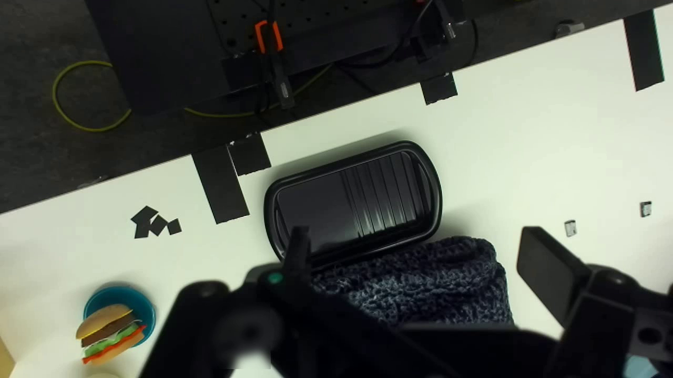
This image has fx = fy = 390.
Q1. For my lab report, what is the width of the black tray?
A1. approximately 5.9 inches

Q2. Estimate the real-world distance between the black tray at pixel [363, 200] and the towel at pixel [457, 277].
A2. approximately 6.8 inches

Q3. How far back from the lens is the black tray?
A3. approximately 22.9 inches

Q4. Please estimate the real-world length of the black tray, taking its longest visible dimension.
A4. approximately 10.5 inches

